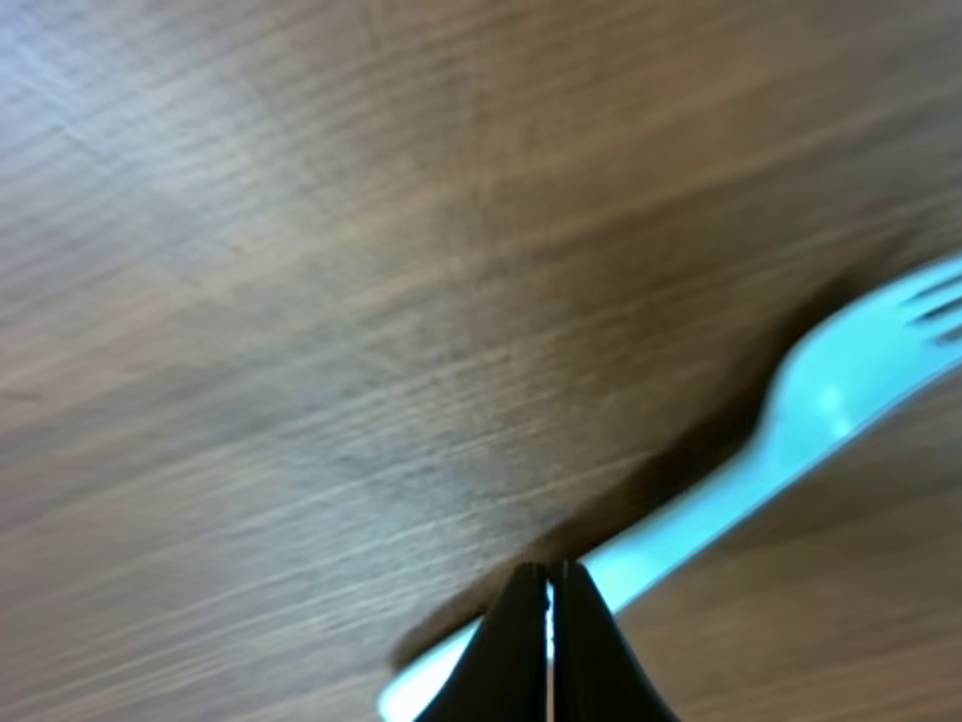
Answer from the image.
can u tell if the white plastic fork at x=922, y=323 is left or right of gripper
right
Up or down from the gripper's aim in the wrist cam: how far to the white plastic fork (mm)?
29 mm up
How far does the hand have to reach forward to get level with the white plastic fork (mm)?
32 mm
